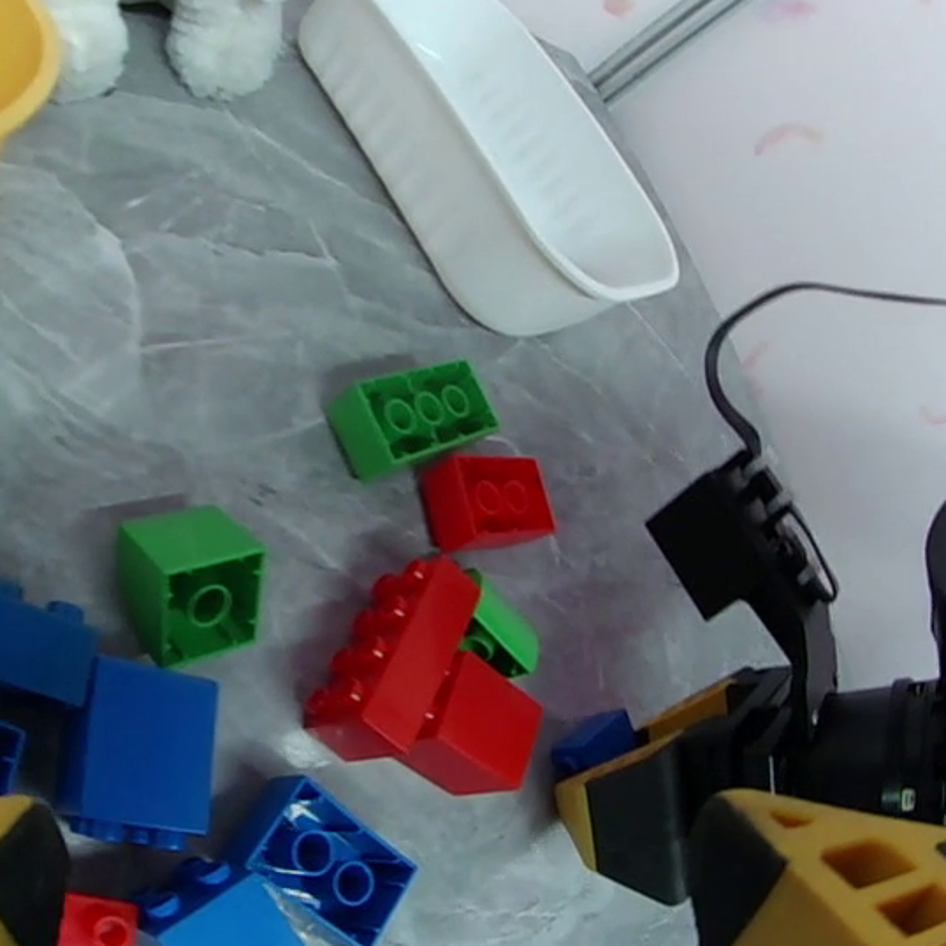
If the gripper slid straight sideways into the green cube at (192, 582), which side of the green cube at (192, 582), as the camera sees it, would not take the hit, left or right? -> Left.
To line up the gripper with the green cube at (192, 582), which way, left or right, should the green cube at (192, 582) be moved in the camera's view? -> Right.
